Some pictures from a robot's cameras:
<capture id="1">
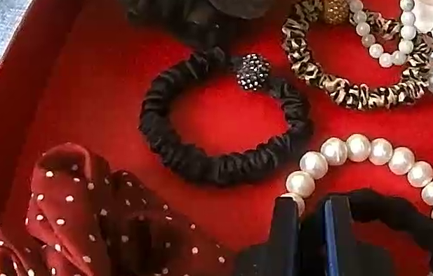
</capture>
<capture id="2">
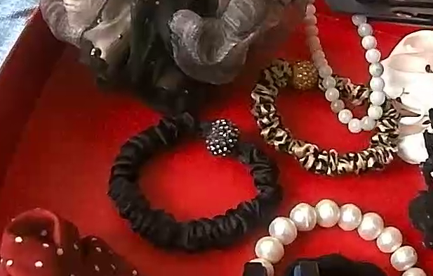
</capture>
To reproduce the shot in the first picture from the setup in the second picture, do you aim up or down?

down

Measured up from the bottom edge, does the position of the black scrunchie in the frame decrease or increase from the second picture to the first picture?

increase

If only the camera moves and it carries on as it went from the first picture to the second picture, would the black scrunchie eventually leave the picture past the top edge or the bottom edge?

the bottom edge

